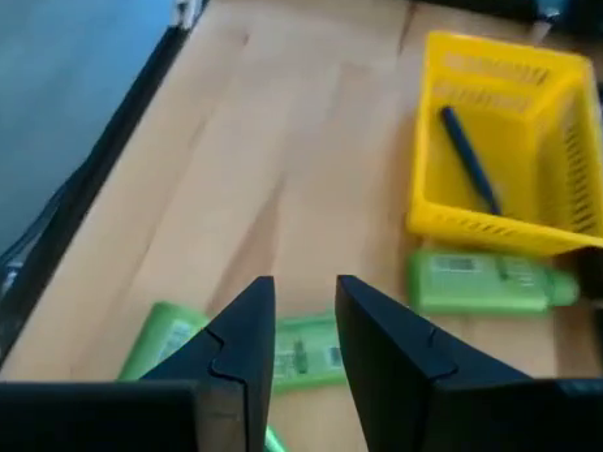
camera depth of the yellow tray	11 in
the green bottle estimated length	4 in
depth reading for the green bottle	10 in
